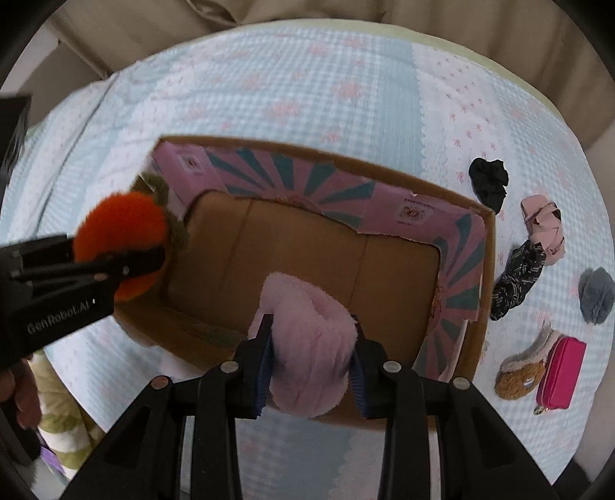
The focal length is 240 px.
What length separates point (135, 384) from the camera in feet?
0.732

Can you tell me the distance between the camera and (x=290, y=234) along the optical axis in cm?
24.1

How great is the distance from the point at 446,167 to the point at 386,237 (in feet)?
0.443

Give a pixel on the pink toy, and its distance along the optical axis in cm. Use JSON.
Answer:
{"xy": [308, 346], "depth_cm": 8.7}

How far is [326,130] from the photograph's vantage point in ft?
0.888

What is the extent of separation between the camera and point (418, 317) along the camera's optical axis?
0.214m

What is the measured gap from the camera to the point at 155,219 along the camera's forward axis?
12.3 cm

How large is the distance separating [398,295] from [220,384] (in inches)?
7.71

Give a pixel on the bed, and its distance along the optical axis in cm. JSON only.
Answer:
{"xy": [308, 96], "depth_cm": 28.7}

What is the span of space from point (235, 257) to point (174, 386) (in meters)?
0.186

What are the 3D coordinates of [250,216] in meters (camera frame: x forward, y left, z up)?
(0.249, 0.062, 0.049)

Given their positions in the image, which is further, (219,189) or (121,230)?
(219,189)

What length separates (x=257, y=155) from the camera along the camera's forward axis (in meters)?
0.177

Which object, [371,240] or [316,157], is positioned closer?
[316,157]

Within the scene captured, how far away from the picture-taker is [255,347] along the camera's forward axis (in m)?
0.086

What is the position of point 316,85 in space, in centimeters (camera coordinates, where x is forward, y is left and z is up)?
(29.1, -1.5, 27.3)

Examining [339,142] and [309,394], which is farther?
[339,142]

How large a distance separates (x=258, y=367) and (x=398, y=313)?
0.178m

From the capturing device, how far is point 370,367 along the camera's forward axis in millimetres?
76
